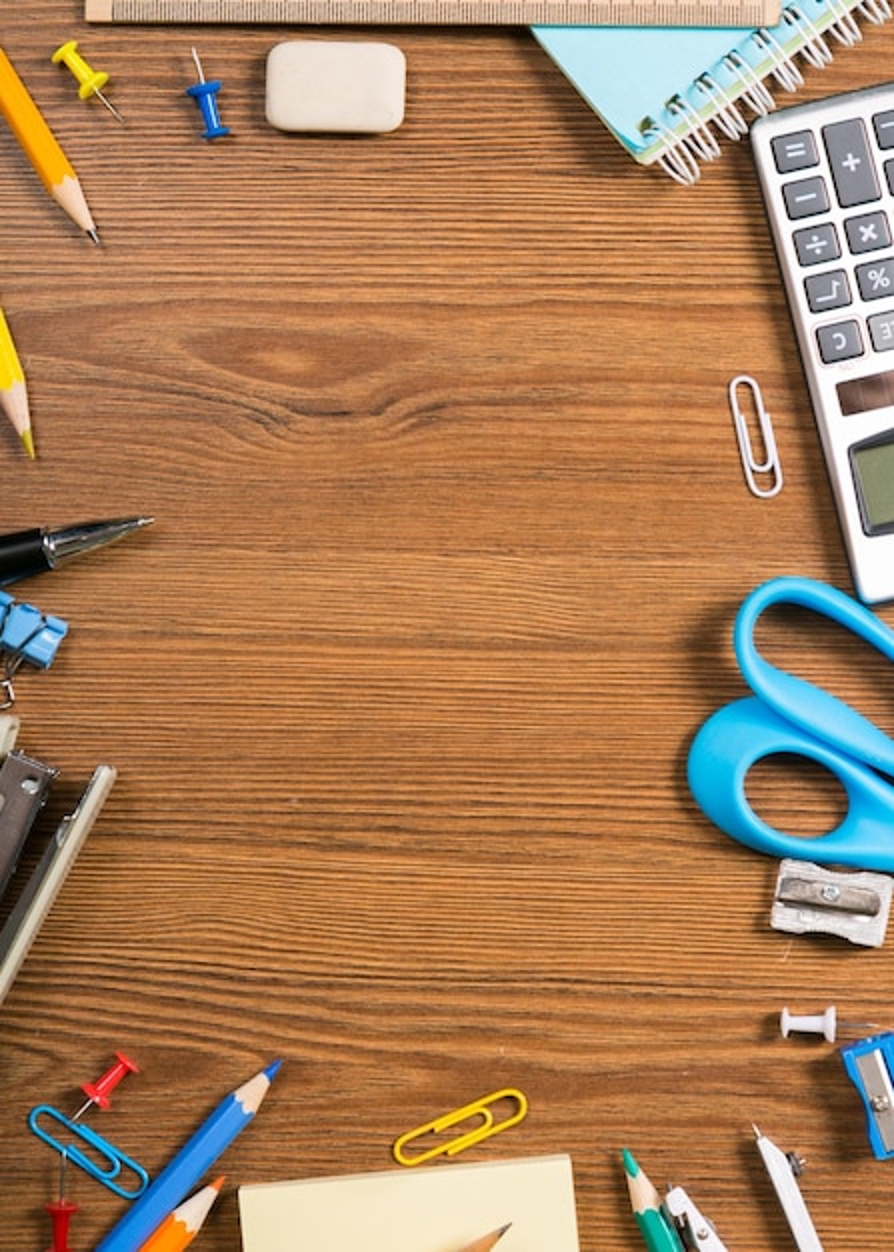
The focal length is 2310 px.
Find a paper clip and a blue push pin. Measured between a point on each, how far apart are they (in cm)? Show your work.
Paper clip: at (459, 1119), depth ≈ 53.6 cm
Blue push pin: at (207, 103), depth ≈ 54.4 cm
Gap across the image ≈ 24.5 cm
Depth gap = 54.4 - 53.6 = 0.8 cm
Total distance = sqrt(gap across the image^2 + depth gap^2) = sqrt(24.5^2 + 0.8^2) = 24.5 cm
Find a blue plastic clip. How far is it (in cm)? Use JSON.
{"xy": [95, 1161], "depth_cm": 53.9}
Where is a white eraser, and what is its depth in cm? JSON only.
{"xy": [335, 87], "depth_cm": 54.2}
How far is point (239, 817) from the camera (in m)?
0.544
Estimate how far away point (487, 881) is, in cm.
54.0
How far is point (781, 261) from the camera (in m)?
0.540
